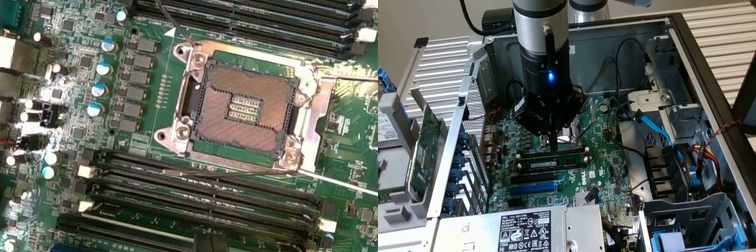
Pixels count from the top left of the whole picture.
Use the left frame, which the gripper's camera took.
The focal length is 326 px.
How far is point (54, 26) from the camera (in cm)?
21.1
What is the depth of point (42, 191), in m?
0.213
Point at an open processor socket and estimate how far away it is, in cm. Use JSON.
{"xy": [240, 107], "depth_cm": 20.8}
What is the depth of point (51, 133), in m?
0.212
